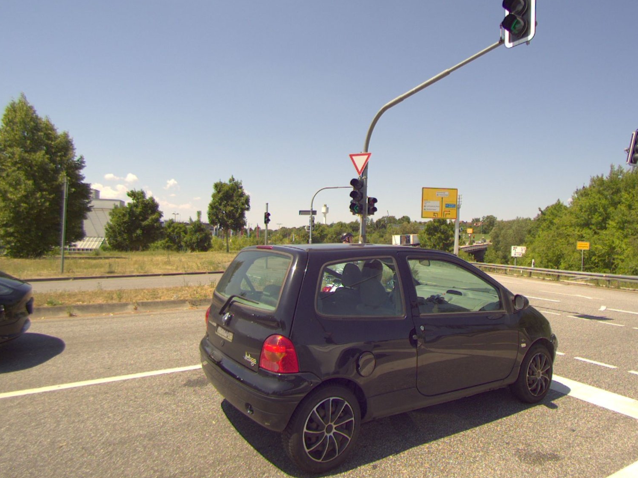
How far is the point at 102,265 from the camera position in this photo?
16.7 m

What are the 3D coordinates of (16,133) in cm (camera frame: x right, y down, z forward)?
(-1550, -521, 2249)

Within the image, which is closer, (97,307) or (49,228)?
(97,307)

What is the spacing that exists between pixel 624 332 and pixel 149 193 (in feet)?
136

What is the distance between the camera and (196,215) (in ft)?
177

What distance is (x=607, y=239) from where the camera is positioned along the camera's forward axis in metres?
34.0

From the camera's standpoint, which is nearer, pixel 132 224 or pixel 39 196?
pixel 39 196

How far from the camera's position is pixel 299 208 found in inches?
1333

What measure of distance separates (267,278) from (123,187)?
142 feet

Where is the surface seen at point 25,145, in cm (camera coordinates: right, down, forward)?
(-1522, -468, 2270)

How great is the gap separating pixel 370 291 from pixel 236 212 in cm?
4161

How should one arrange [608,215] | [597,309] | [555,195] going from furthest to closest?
[555,195] > [608,215] > [597,309]

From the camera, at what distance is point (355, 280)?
10.7 feet

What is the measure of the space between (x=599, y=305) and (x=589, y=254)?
28373 millimetres

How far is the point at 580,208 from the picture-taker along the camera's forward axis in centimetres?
4064

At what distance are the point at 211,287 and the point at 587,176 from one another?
1963 inches

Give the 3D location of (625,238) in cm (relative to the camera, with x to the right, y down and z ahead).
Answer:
(2539, -7, 3356)

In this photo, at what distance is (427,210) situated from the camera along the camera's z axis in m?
49.0

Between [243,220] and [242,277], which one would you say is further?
[243,220]

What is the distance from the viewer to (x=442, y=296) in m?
4.01

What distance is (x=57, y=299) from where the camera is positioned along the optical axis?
25.1 ft

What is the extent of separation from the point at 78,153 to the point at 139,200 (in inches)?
717

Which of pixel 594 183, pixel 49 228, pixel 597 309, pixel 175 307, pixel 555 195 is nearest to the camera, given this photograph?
pixel 175 307
